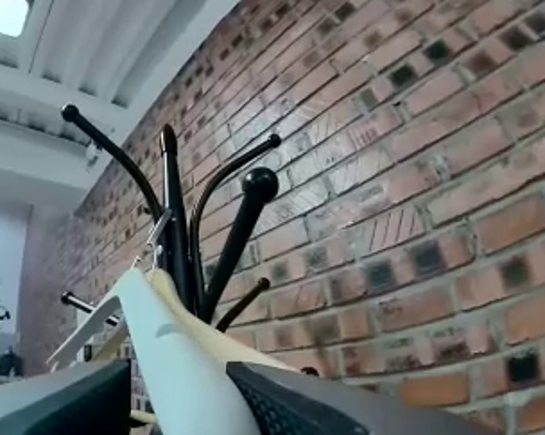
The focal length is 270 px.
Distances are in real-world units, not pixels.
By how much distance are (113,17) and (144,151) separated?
78.4cm

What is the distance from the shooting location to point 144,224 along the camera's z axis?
947 millimetres

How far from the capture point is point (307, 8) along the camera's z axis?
654mm

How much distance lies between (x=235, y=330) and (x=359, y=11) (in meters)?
0.771

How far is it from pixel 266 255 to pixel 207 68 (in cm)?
72.2

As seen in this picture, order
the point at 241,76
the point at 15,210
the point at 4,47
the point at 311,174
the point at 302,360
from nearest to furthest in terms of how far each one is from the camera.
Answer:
the point at 302,360 → the point at 311,174 → the point at 241,76 → the point at 4,47 → the point at 15,210

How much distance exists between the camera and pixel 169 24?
1.198m

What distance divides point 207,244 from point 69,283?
1502mm

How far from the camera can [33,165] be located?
129.8 centimetres

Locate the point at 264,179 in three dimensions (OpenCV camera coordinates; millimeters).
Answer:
(-4, -22, 165)

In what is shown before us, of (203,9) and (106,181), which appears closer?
(203,9)

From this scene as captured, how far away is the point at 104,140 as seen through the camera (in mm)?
281

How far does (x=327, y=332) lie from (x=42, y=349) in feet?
9.323

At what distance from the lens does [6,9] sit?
0.514 m

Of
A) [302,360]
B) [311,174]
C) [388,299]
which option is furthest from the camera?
[311,174]

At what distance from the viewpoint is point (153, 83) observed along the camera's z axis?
119.3 centimetres

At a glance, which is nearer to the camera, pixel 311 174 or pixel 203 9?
pixel 311 174

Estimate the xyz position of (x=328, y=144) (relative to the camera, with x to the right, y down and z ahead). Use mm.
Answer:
(115, -144, 555)

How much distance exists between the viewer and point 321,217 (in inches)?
20.93

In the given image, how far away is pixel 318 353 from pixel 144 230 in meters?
0.761

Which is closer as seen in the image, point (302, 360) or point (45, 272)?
point (302, 360)

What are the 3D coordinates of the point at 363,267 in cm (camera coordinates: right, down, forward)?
(15.3, 8.1, 46.6)

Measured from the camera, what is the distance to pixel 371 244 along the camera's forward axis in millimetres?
466
